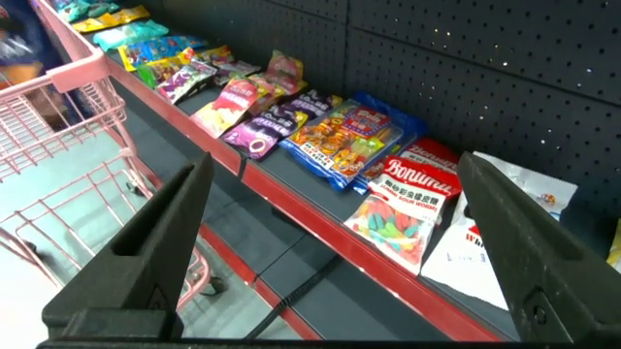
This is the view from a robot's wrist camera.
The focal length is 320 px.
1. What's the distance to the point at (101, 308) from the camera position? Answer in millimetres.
~64 mm
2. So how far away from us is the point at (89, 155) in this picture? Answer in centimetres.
~134.3 cm
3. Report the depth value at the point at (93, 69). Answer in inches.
~17.0 in
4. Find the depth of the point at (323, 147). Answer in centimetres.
~57.5 cm
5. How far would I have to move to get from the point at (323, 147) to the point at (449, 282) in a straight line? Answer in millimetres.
~291 mm
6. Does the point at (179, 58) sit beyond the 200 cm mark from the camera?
Nope
